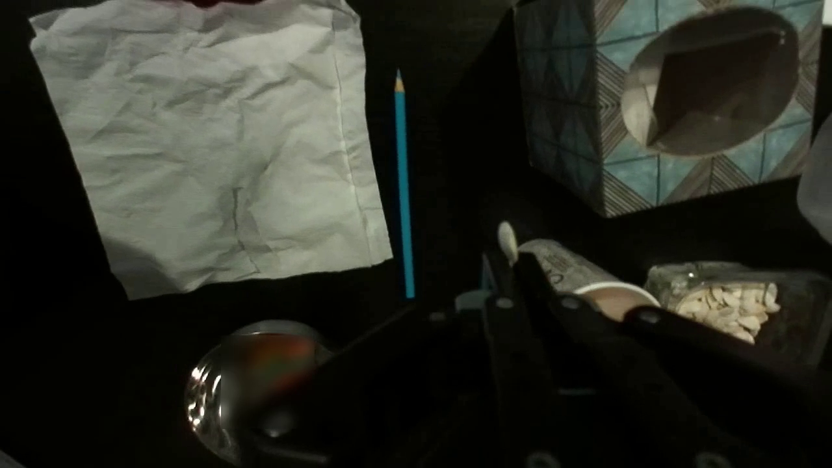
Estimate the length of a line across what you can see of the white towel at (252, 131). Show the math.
Actual size ≈ 20.1 cm
Edge pixels: (72, 156), (365, 116)
Apparent size = sqrt((365 - 72)^2 + (156 - 116)^2) = 296 px
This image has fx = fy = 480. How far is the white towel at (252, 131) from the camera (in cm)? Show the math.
Distance = focal length * actual size / apparent size = 480 * 20.1 / 296 = 32.6 cm
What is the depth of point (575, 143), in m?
0.26
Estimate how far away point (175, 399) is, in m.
0.40
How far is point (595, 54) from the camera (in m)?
0.22
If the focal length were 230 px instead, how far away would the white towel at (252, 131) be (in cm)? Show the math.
Distance = focal length * actual size / apparent size = 230 * 20.1 / 296 = 15.6 cm
